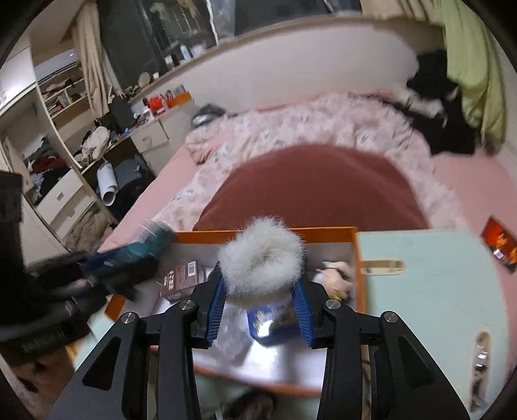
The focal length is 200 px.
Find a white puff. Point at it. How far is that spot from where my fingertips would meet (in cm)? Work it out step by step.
Where the fingertips would meet: pixel (258, 272), depth ≈ 12.9 cm
White puff: pixel (261, 264), depth ≈ 11.4 cm
Forward = object depth − fingertip depth = 11.4 − 12.9 = -1.5 cm
Right of the fingertips ≈ 0.1 cm
Down from the fingertips ≈ -0.9 cm
Distance = √(forward² + right² + down²) = √((-1.5)² + 0.1² + (-0.9)²) = 1.8 cm
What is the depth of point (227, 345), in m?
0.164
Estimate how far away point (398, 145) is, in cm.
52.5
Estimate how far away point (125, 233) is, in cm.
72.4
